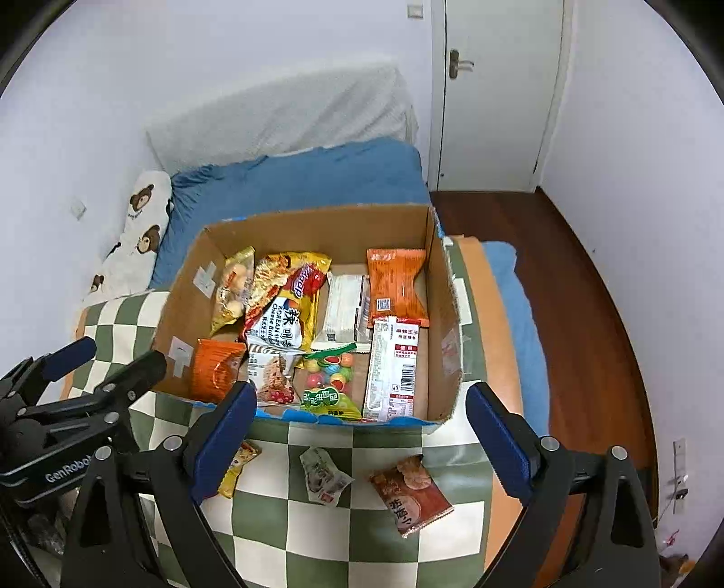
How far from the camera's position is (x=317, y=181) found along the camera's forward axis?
115.5 cm

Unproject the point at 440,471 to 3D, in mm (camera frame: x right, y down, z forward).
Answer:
(87, 181, 261)

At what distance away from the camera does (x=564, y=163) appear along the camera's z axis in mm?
1314

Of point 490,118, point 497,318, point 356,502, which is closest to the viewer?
point 356,502

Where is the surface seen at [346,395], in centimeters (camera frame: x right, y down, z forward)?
(-1.6, 9.8, 29.7)

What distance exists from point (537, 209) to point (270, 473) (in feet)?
7.059

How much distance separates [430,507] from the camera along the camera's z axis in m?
0.238

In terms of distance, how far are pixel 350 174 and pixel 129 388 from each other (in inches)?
48.54

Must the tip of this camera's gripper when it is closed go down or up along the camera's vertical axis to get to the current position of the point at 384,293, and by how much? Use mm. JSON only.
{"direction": "up", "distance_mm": 53}

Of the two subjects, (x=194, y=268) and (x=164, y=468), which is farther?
(x=194, y=268)

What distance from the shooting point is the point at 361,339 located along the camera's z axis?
33.2 centimetres

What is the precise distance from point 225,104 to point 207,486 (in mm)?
1688

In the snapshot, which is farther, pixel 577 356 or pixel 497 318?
pixel 577 356

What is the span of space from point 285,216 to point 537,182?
2.136 meters

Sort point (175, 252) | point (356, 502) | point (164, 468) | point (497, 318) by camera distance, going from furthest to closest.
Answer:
point (175, 252) > point (497, 318) > point (356, 502) > point (164, 468)

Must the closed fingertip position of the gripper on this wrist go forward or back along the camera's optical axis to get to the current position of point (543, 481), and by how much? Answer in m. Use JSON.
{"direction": "back", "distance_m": 0.076}

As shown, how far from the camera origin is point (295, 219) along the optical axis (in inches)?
13.68

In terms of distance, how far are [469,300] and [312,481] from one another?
0.983ft

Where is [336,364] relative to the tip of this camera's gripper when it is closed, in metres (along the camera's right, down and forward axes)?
(-0.028, 0.029, 0.181)

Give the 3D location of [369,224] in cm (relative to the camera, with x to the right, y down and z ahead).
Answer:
(1.1, -10.5, 34.6)

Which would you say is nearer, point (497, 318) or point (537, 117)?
point (497, 318)

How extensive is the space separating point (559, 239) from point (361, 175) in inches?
53.87

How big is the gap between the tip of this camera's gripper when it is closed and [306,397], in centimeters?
18.7

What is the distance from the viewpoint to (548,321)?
46.77 inches

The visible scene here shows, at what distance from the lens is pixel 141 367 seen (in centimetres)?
10.8

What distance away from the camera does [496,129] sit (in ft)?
4.467

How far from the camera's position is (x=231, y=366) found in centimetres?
32.3
